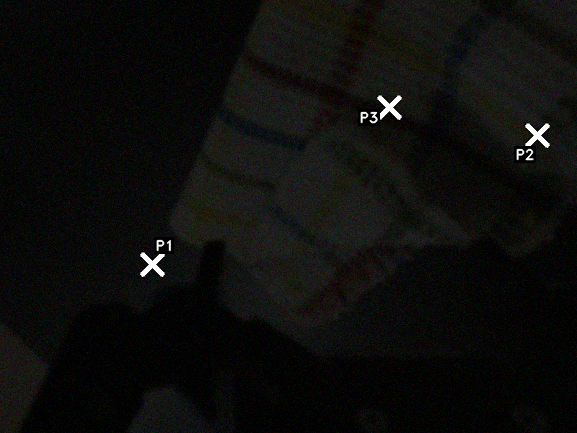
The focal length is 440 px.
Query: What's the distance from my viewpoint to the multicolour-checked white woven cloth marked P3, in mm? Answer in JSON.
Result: {"estimate_mm": 183}
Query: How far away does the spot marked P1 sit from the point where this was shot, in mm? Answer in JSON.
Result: {"estimate_mm": 320}
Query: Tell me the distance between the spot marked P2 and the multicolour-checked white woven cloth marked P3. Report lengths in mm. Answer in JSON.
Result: {"estimate_mm": 56}
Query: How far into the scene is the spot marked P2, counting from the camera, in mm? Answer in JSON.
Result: {"estimate_mm": 146}
